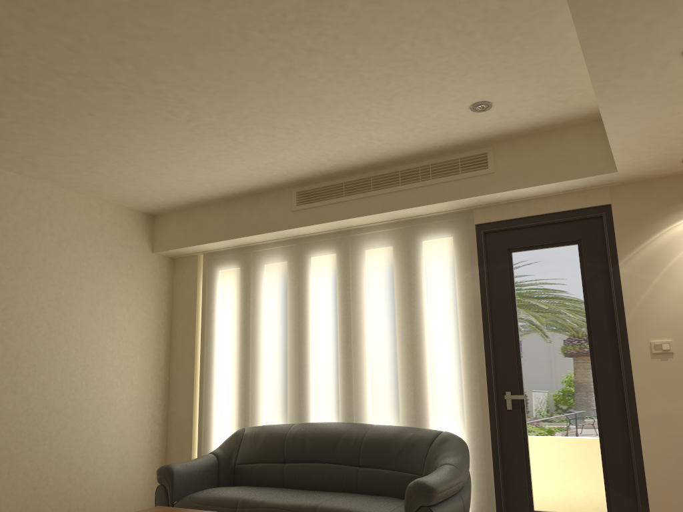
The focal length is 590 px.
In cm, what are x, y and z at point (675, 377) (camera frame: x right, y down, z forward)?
(221, 80, 392)

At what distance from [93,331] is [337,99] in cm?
323

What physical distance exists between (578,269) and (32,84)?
3.86 m

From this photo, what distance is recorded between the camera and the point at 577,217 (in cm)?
440

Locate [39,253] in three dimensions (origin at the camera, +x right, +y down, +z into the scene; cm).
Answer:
(-256, -2, 501)

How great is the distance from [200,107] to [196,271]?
2.67 metres

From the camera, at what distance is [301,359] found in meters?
5.35

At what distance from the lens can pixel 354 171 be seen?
199 inches

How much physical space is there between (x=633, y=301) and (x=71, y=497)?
15.5 ft

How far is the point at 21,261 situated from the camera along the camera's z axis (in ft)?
16.0

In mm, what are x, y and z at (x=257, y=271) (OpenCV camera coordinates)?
(-816, 153, 5765)

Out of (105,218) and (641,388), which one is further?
(105,218)

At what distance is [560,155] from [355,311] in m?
2.10

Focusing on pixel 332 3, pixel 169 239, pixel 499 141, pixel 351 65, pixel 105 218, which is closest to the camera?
pixel 332 3

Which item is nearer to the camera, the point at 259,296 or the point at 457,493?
the point at 457,493

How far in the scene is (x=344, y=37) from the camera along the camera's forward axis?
3.11 meters

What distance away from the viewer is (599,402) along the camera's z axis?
4.15 metres

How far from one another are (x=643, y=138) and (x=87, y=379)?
477 centimetres

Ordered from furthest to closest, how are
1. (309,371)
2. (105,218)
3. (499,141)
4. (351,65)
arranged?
(105,218)
(309,371)
(499,141)
(351,65)

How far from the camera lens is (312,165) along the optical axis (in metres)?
4.89

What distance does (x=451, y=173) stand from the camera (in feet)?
15.2

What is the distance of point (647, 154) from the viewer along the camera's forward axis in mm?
3734

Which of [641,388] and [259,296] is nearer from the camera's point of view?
[641,388]
